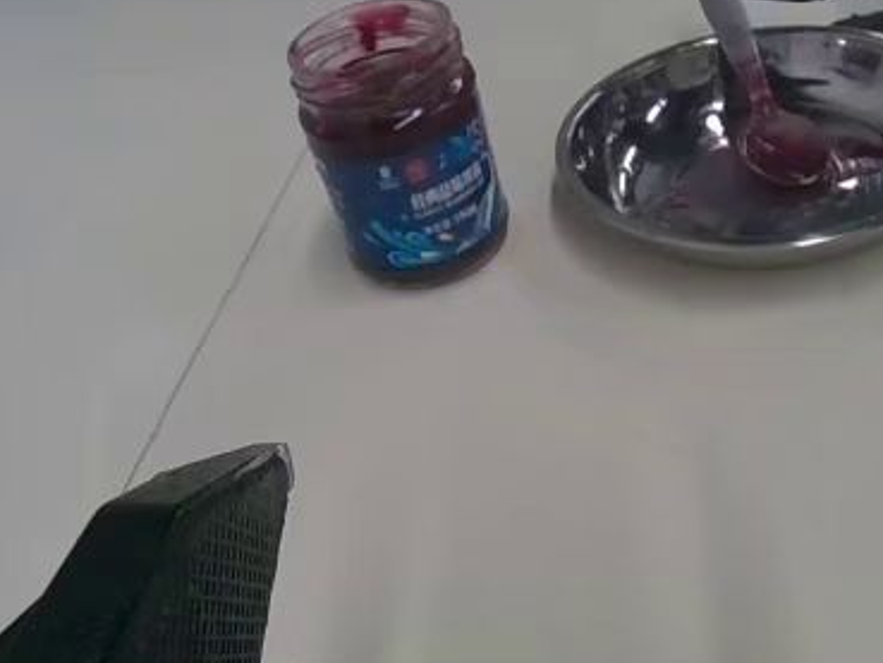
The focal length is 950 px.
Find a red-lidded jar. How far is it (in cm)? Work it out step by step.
Position in the image: (384, 80)
Edges: (365, 4), (431, 279)
Apparent size = √((431 - 365)² + (279 - 4)²) = 283 px
Real size ≈ 8.9 cm
Depth = focal length · real size / apparent size = 950 · 8.9 / 283 = 29.9 cm
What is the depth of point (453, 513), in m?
0.248
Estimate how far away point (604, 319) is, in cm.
29.4
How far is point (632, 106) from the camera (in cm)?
34.6
